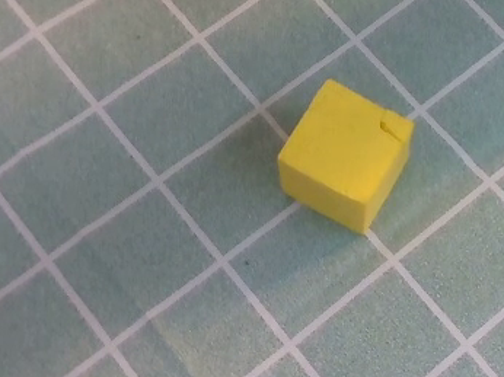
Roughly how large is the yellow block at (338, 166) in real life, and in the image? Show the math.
Physical size ≈ 4.7 cm
Edge pixels: (315, 210), (372, 104)
Size in pixels = √((372 − 315)² + (210 − 104)²) = 120 px
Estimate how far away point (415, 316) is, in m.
0.327
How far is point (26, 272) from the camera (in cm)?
33.0
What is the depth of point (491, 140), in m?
0.356
